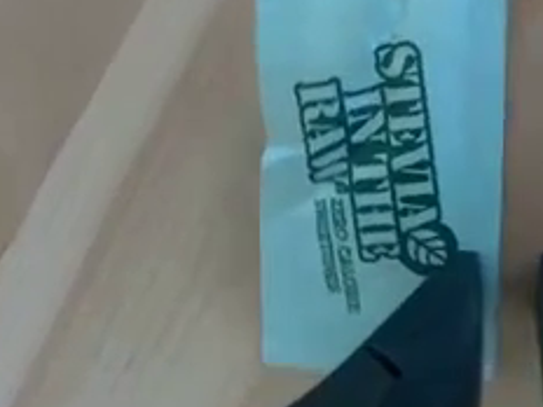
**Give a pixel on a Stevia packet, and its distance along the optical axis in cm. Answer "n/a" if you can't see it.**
(373, 148), 10.1 cm

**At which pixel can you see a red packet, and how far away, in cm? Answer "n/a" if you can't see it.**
n/a

